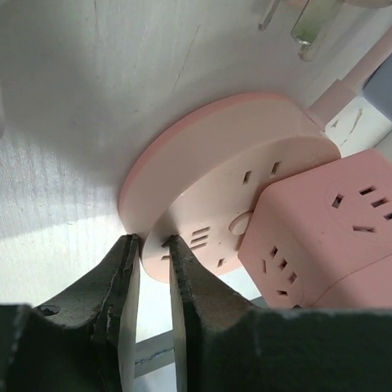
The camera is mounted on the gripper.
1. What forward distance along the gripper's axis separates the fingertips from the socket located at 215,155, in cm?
0.8 cm
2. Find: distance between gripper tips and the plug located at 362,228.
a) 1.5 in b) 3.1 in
b) 3.1 in
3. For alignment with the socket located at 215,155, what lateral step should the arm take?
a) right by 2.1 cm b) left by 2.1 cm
a) right by 2.1 cm
